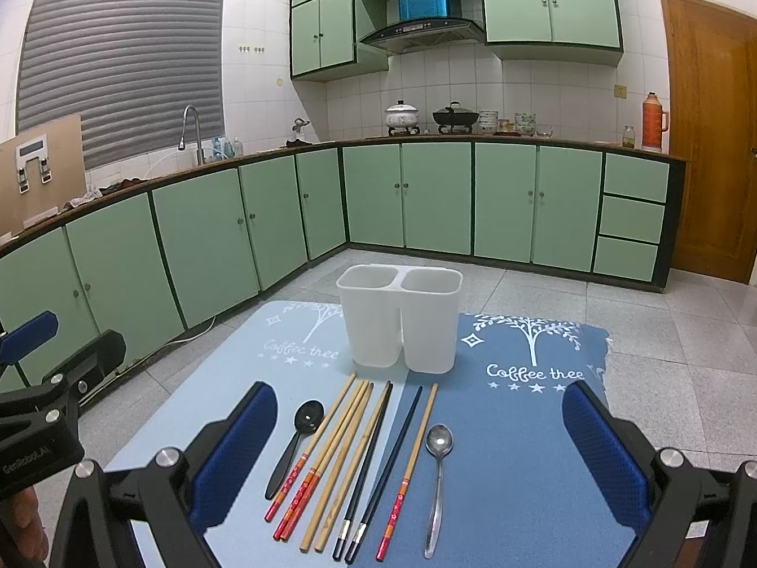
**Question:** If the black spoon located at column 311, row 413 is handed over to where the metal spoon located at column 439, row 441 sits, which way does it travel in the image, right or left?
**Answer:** right

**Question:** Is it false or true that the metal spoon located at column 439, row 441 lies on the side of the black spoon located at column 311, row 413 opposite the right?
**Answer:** false

